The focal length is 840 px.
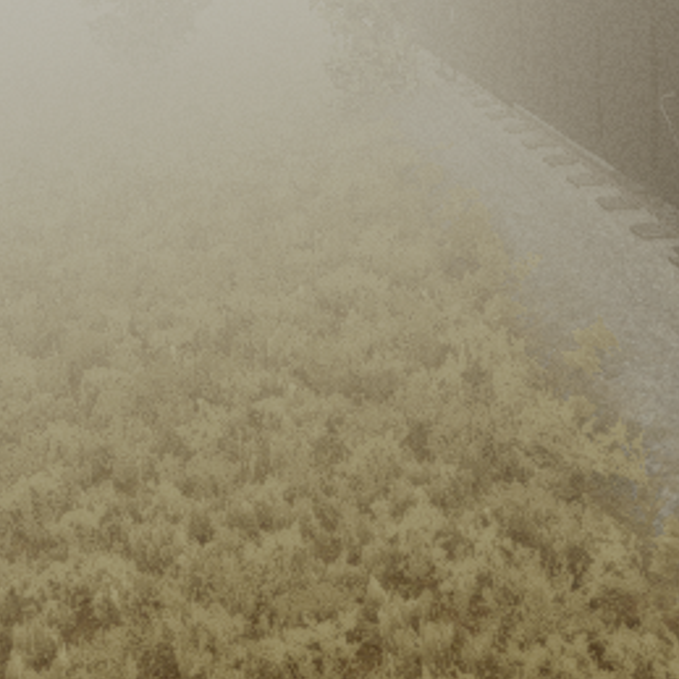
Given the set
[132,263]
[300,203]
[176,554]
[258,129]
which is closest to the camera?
[176,554]

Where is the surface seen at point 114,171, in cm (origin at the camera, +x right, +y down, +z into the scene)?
(-463, -342, 1666)

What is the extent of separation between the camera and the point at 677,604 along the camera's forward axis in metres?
7.20

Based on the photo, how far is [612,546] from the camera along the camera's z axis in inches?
283

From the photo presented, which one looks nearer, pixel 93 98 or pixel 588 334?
pixel 588 334

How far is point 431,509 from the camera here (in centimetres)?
754

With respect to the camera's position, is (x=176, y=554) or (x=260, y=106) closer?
(x=176, y=554)

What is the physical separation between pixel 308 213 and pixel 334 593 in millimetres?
8735

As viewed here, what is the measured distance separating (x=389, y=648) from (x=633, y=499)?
8.06ft

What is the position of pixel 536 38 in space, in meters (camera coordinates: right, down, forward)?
(2.70, -4.24, 11.98)

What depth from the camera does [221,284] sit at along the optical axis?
1251 cm

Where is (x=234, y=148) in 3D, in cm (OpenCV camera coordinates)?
(-232, -427, 1842)

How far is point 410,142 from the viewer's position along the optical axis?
55.4 ft

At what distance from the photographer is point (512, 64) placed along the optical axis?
13215mm

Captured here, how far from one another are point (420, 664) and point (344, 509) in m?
1.37

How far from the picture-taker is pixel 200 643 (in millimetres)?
6443

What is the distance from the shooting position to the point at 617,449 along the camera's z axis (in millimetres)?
7950

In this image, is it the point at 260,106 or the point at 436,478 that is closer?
the point at 436,478

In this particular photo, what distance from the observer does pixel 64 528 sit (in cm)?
753

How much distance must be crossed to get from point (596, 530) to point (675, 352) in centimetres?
256

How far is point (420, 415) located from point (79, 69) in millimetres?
25711

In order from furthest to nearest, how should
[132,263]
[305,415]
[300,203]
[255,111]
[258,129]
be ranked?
[255,111] > [258,129] > [300,203] > [132,263] > [305,415]

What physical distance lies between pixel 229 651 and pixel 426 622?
1.46 meters
